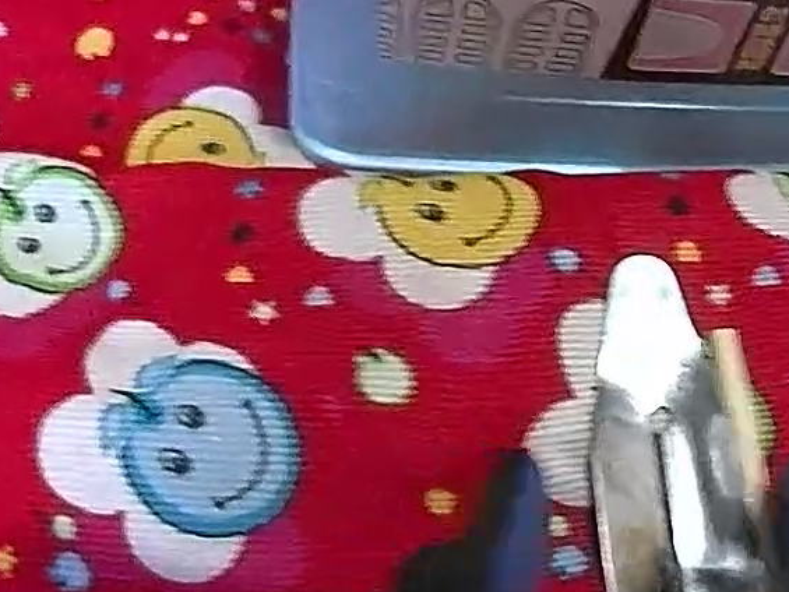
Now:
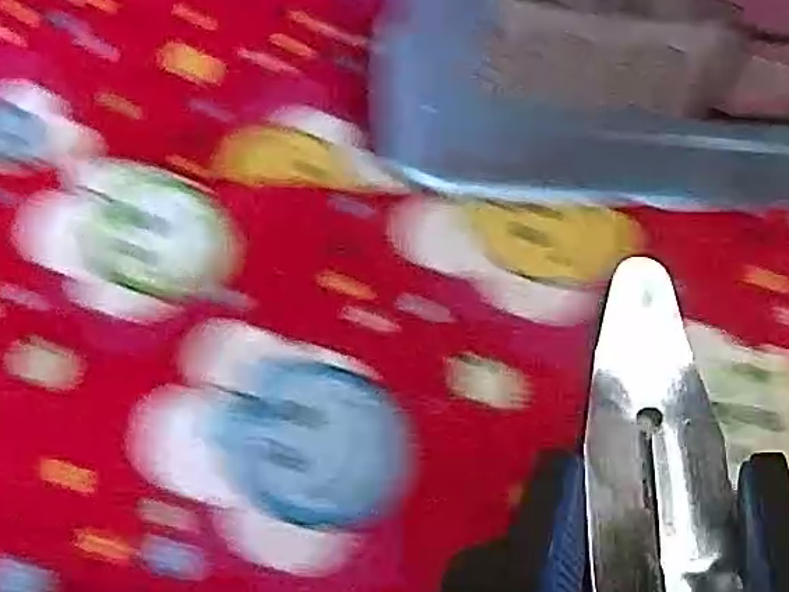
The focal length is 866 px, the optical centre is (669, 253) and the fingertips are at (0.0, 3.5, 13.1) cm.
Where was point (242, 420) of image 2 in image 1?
[132, 423]
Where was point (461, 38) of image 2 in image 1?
[354, 3]
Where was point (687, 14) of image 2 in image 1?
out of view
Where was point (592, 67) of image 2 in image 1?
[495, 28]
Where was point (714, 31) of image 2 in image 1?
out of view
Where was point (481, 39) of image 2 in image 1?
[374, 3]
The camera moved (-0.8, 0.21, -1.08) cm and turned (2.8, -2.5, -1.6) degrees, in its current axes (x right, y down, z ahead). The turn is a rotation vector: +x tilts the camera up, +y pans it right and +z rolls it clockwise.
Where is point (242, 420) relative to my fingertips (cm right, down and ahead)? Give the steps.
Match in image 1: (132, 423)
Lens distortion: too large to triangulate
Depth by eye: about 11.7 cm
Right of the camera: about -6.4 cm
Down from the camera: about 2.5 cm
From the fingertips = (right, down, depth) - fingertips = (-6.4, 2.5, 11.7) - (0.0, 3.5, 13.1) = (-6.4, -1.0, -1.4) cm
Between the fingers? no
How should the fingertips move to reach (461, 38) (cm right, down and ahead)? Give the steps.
Match in image 1: (354, 3)
Lens distortion: too large to triangulate
Depth by eye: about 14.4 cm
Right of the camera: about -3.6 cm
Down from the camera: about -3.7 cm
From the fingertips = (right, down, depth) - fingertips = (-3.6, -3.7, 14.4) - (0.0, 3.5, 13.1) = (-3.6, -7.2, 1.3) cm
Between the fingers? no
